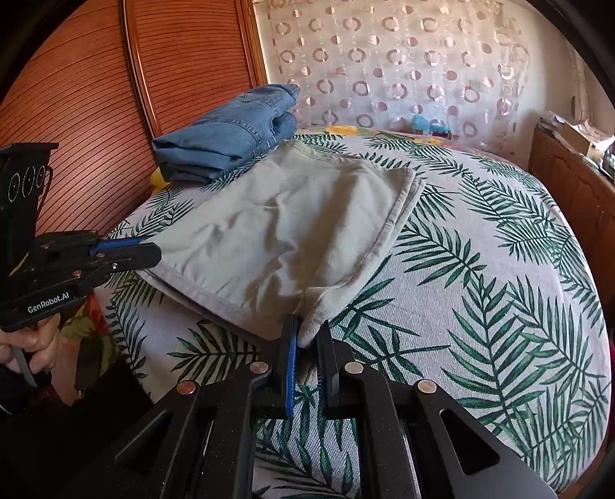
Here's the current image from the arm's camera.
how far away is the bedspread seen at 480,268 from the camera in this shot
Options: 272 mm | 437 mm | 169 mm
169 mm

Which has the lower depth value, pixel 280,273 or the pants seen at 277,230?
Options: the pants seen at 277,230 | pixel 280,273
pixel 280,273

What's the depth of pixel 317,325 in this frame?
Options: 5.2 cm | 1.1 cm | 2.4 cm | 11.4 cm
11.4 cm

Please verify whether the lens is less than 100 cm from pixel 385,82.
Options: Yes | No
No

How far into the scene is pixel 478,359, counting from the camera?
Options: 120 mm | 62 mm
120 mm

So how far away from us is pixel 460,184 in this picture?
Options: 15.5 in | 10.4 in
10.4 in

